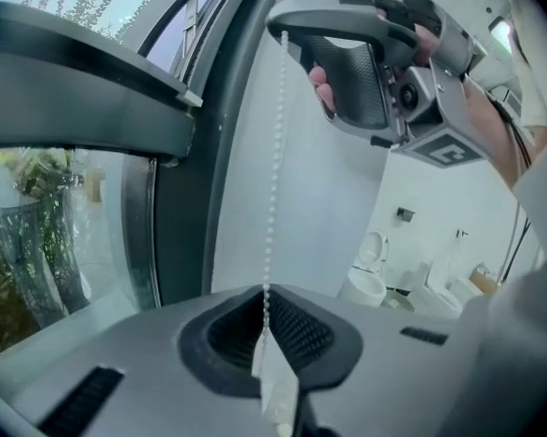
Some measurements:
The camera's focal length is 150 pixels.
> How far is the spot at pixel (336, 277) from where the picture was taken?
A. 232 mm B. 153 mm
A
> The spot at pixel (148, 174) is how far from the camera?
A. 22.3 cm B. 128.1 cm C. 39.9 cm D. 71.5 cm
A
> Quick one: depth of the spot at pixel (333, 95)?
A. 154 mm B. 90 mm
B
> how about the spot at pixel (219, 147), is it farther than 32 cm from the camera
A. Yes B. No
B
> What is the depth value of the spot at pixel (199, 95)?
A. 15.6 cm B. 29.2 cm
A
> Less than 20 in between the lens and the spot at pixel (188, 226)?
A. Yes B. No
A
